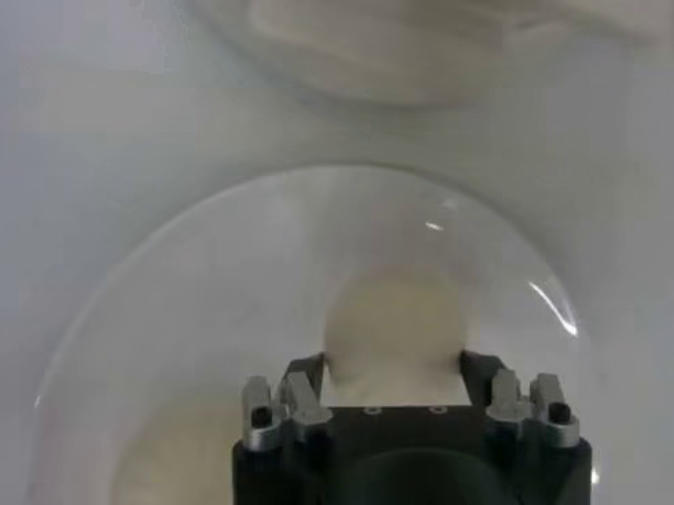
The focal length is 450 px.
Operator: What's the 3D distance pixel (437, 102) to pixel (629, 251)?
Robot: 16.8 centimetres
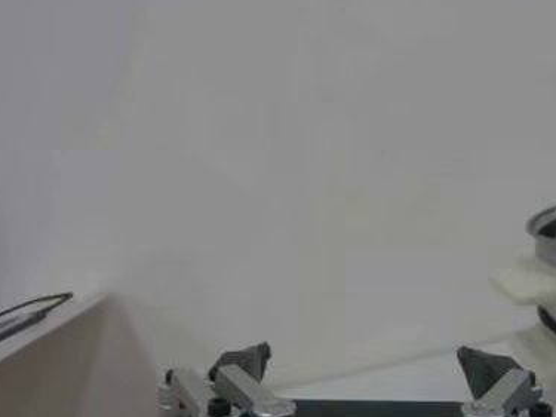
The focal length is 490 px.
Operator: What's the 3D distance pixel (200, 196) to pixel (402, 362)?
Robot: 37.3 centimetres
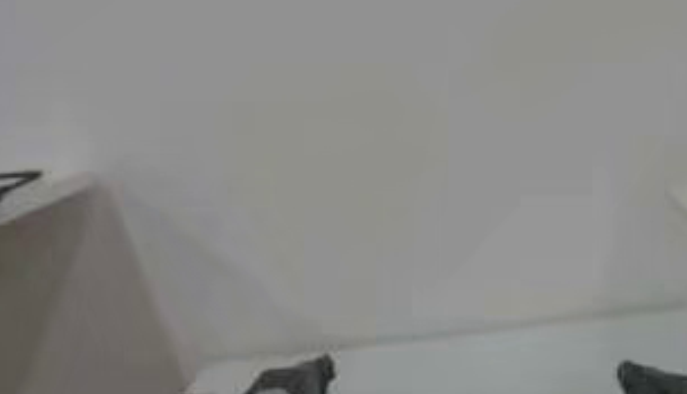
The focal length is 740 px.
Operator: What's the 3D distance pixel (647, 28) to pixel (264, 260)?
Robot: 42.5 centimetres
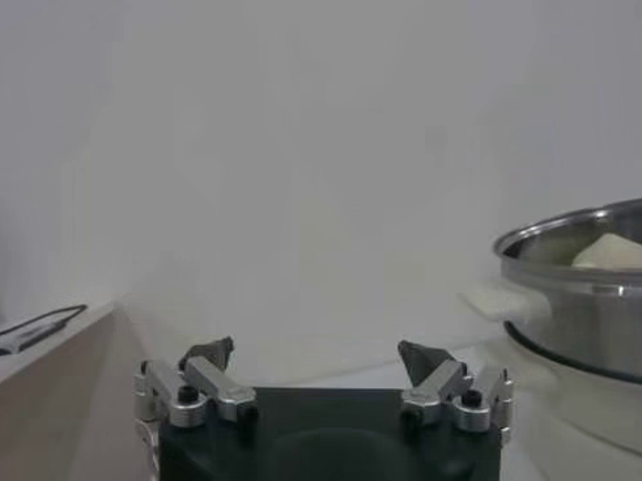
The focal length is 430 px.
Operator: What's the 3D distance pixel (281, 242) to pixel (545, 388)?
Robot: 43.7 centimetres
